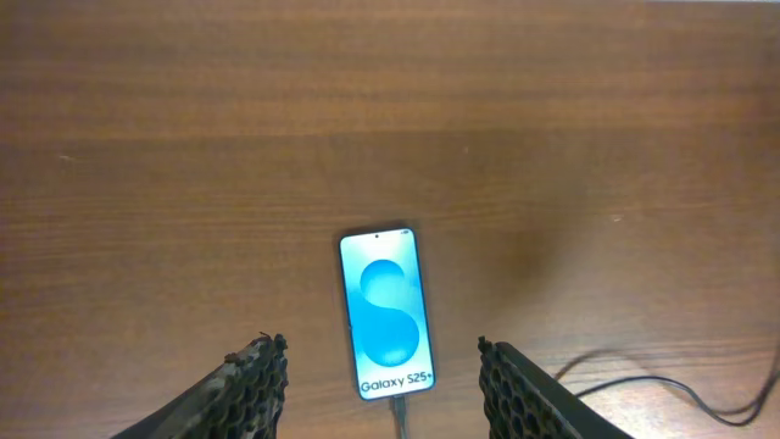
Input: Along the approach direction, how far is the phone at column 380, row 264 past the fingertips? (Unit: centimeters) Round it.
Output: 25 cm.
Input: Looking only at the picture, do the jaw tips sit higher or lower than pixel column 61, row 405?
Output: Higher.
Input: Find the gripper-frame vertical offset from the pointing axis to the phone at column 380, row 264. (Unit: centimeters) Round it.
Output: 13 cm down.
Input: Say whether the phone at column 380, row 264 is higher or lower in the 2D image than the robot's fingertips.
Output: Higher.
